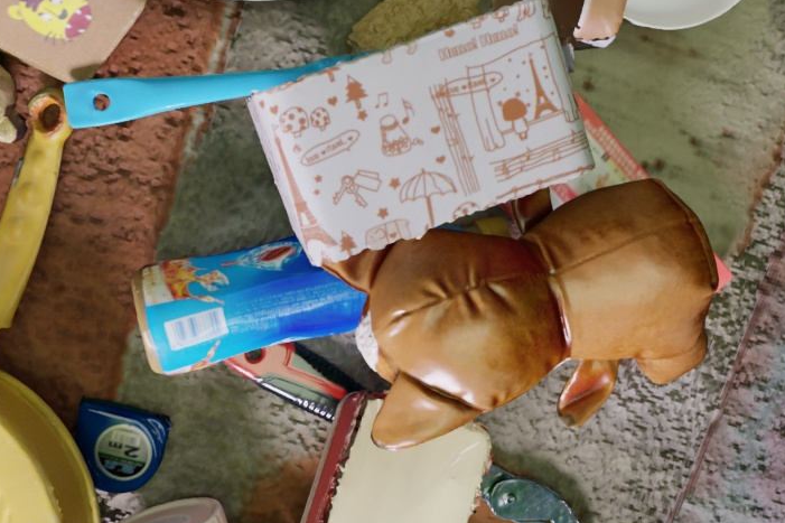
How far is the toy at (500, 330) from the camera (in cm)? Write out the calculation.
Edge pixels: (374, 368), (718, 273)
True size ≈ 18.9 cm
Size in the image = √((718 - 374)² + (368 - 273)²) = 357 px
Focal length ≈ 1030 px
Depth = focal length × true size / size in the image = 1030 × 18.9 / 357 = 54.5 cm
